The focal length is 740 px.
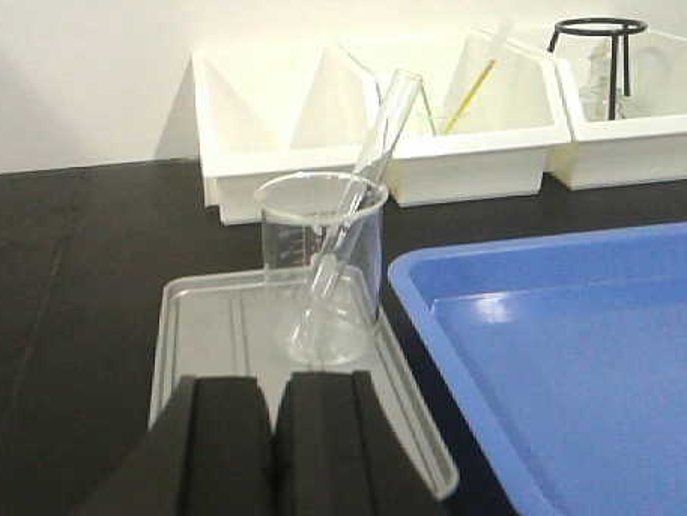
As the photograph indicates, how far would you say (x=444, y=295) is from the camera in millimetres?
503

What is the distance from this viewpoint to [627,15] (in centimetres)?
85.5

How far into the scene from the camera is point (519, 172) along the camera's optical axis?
2.189 ft

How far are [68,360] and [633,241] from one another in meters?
0.38

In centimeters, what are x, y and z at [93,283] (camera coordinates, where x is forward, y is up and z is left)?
(54.4, -2.0, 18.8)

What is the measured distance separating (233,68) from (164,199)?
17.4 centimetres

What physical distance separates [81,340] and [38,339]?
30 mm

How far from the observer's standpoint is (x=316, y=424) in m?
0.10

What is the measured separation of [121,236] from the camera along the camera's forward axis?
61.7 cm

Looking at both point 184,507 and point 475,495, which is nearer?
point 184,507

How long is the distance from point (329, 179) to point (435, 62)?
0.41 metres

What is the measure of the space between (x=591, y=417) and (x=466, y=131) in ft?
1.45

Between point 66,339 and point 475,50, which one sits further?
point 475,50

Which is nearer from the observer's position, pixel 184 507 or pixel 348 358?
pixel 184 507

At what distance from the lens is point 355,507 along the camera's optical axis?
84mm

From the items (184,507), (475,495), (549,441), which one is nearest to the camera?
(184,507)

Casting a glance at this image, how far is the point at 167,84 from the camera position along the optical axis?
775 millimetres

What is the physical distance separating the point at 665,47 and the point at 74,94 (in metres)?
0.59

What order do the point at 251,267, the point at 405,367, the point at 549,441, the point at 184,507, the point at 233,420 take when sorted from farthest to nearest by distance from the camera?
the point at 251,267, the point at 405,367, the point at 549,441, the point at 233,420, the point at 184,507

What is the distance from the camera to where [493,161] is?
2.147 feet

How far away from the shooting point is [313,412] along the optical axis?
102 millimetres

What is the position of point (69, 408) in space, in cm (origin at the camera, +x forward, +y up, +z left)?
(40.8, -8.5, 15.4)

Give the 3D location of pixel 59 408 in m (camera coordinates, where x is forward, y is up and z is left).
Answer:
(0.408, -0.085, 0.160)
